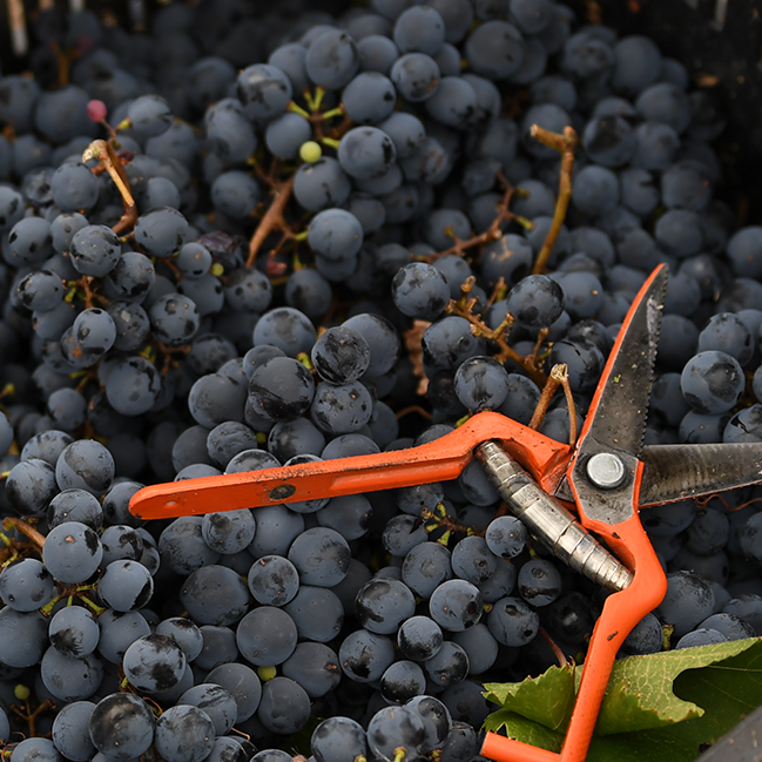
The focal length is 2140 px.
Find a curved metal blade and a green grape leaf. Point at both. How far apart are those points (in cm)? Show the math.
Curved metal blade: at (620, 406), depth ≈ 59.4 cm
Green grape leaf: at (652, 703), depth ≈ 56.1 cm
Offset across the image ≈ 7.9 cm
Depth offset = 59.4 - 56.1 = 3.3 cm
Total distance = sqrt(offset across the image^2 + depth offset^2) = sqrt(7.9^2 + 3.3^2) = 8.6 cm
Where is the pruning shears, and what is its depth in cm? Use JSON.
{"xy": [568, 537], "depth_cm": 58.1}
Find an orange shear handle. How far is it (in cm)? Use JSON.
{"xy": [345, 471], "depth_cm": 59.2}
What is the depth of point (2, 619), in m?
0.595
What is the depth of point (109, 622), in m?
0.585
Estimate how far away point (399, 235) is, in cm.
69.8
